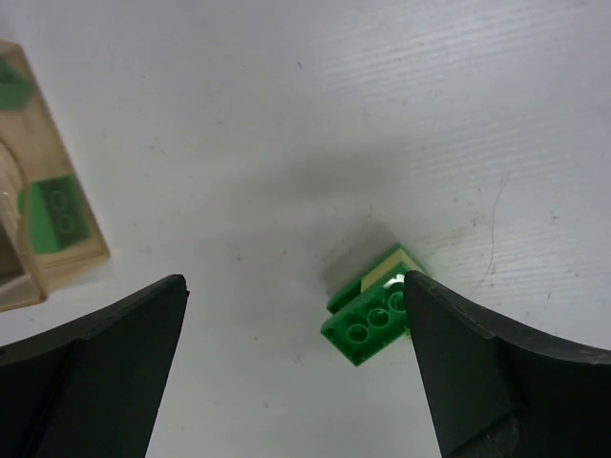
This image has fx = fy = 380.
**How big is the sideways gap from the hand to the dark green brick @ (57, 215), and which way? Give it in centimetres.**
Maybe 15.6cm left.

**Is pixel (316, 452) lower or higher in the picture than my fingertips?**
In the picture, pixel (316, 452) appears lower than the fingertips.

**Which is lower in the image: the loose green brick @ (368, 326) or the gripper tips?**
In the image, the loose green brick @ (368, 326) appears lower than the gripper tips.

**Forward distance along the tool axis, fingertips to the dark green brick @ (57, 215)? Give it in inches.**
3.3in more.

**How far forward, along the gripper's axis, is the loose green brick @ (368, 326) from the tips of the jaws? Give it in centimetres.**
1.6cm.

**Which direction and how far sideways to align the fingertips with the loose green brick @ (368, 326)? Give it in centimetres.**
About 4.0cm right, I think.

